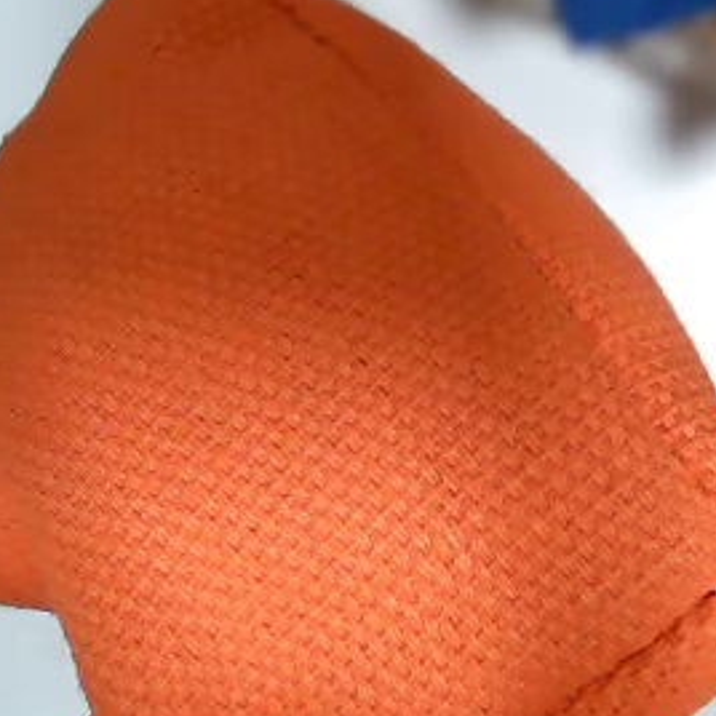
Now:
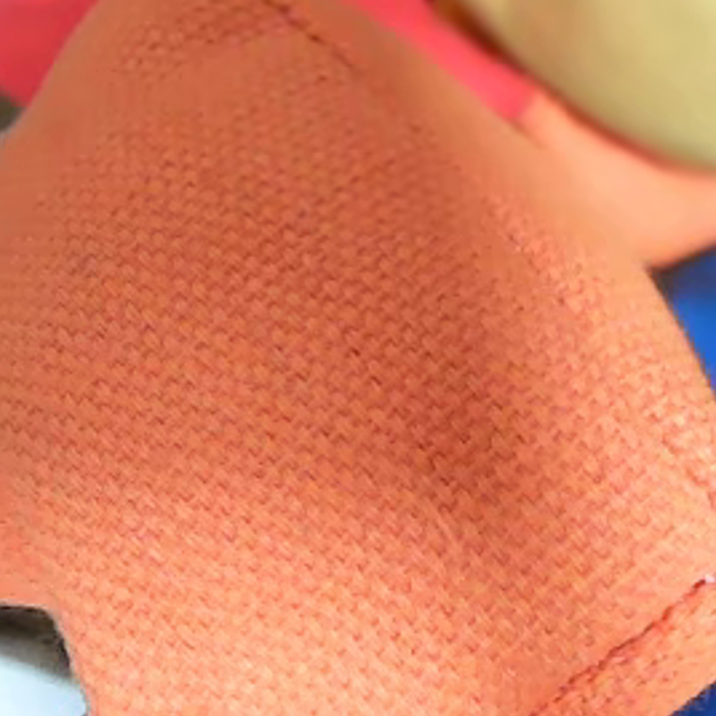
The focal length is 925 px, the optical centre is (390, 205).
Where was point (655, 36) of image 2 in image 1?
out of view
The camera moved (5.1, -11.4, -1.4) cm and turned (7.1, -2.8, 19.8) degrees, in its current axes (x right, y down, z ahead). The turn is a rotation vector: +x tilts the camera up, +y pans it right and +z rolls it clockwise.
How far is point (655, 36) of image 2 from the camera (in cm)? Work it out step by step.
In image 1: out of view, so can't triangulate
Estimated depth ≈ 12.5 cm
